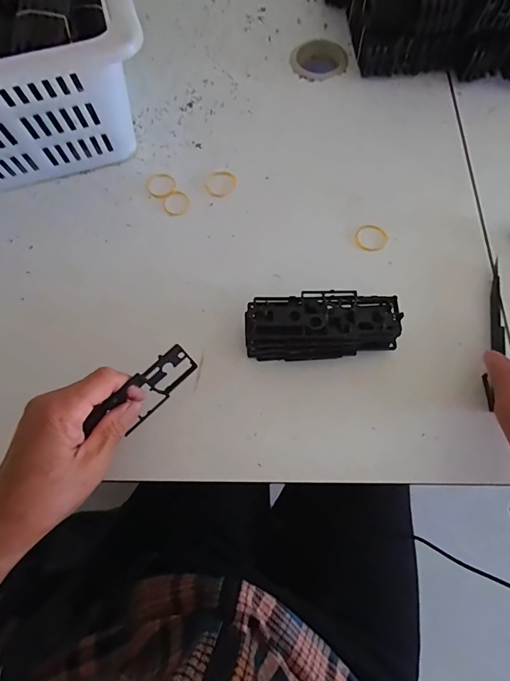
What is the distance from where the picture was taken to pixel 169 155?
43.8 cm

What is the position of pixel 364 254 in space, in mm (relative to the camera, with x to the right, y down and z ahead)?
(110, -86, 387)

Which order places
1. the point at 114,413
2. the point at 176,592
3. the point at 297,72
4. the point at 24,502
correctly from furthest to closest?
the point at 297,72 > the point at 176,592 > the point at 114,413 > the point at 24,502

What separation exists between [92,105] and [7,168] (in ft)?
0.388

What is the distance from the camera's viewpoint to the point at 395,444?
33.1cm

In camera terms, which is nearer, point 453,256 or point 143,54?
point 453,256

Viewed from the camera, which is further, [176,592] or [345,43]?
[345,43]

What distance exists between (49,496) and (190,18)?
0.606m

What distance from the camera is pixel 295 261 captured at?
0.391m

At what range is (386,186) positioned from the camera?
0.408 meters

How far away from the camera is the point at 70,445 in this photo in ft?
0.834

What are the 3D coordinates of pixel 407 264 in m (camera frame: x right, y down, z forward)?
(0.150, -0.075, 0.381)

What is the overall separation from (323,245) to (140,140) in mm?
247

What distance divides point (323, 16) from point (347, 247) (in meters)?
0.359

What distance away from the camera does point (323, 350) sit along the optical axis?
332mm

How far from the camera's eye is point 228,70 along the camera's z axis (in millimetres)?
482

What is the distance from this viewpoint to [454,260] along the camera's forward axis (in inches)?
14.93

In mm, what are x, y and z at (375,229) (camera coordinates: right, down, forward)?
(123, -113, 393)

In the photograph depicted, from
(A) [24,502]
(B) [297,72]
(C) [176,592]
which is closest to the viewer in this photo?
(A) [24,502]

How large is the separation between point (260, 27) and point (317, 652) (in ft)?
2.358

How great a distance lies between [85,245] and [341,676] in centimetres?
47.8

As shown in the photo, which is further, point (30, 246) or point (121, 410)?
point (30, 246)

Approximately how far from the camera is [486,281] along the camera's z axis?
37.0 centimetres
